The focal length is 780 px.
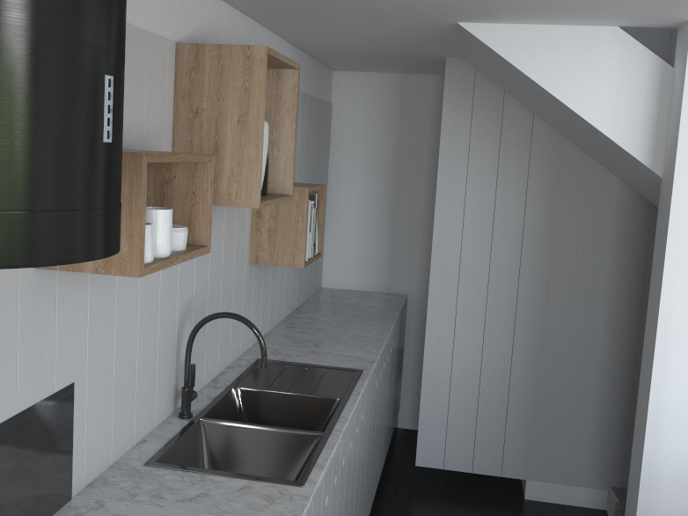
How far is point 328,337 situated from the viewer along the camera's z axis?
12.3 feet

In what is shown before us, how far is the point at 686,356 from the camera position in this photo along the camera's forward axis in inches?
110

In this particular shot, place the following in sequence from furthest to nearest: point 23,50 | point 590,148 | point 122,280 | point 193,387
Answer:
point 590,148 > point 193,387 > point 122,280 > point 23,50

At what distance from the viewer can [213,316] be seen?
97.6 inches

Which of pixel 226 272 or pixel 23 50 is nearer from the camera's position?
pixel 23 50

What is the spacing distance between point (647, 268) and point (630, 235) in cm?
19

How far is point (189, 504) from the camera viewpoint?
1933mm

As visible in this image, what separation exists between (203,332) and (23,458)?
1.17 m

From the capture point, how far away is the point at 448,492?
4215mm

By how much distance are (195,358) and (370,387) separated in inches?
32.5

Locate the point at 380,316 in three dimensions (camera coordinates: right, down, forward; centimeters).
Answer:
(20, 32, 432)

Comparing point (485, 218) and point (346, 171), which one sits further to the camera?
point (346, 171)

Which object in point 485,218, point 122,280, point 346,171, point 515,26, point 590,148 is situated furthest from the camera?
point 346,171

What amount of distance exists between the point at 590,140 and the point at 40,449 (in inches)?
100

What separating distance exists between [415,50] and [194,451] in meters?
2.26

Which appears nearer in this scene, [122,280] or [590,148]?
[122,280]

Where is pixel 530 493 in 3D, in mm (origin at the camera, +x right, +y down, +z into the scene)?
(996, 1250, 4189)

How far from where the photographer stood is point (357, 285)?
16.7 ft

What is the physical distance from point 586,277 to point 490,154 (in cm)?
80

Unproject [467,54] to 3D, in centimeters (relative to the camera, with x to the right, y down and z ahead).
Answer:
(57, -95, 363)

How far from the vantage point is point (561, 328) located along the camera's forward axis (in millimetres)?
4055

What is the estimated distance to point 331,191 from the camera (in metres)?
5.04

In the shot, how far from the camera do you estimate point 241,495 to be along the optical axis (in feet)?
6.58
